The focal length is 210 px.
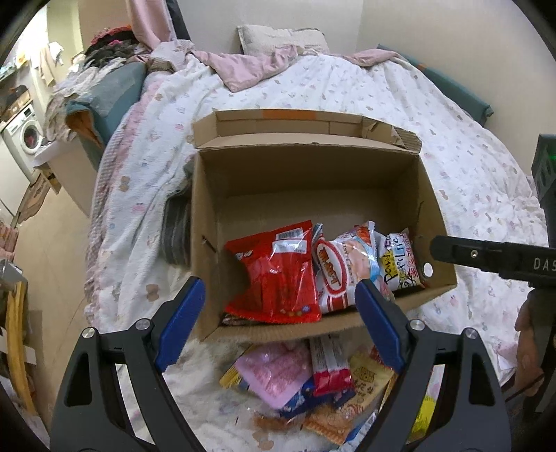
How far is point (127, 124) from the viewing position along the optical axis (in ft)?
1.04

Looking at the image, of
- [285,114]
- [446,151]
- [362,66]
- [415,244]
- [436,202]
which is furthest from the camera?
[362,66]

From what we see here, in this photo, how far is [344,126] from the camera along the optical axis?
1.239ft

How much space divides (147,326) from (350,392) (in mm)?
219

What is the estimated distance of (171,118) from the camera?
393 mm

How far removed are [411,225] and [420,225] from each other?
2.0 centimetres

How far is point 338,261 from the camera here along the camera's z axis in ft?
0.71

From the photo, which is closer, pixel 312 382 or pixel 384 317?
pixel 384 317

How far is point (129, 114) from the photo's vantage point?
13.09 inches

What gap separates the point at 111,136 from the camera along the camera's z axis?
1.010ft

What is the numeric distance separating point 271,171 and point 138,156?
26.1cm

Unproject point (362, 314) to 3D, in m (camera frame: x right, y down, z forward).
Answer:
(0.042, 0.046, 0.097)

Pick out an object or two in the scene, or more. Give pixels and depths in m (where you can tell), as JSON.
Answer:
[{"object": "open cardboard box", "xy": [205, 216]}, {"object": "washing machine", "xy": [26, 136]}, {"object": "dark striped garment", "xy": [177, 223], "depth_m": 0.263}, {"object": "red bag", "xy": [278, 275], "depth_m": 0.220}, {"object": "pink duvet", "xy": [250, 66], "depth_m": 0.650}]

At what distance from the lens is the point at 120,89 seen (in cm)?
33.3

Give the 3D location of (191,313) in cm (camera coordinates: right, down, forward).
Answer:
(-4.2, 4.2, 8.9)

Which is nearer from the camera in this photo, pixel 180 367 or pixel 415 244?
pixel 180 367

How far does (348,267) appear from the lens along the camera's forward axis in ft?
0.69

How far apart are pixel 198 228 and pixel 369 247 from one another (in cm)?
17.8
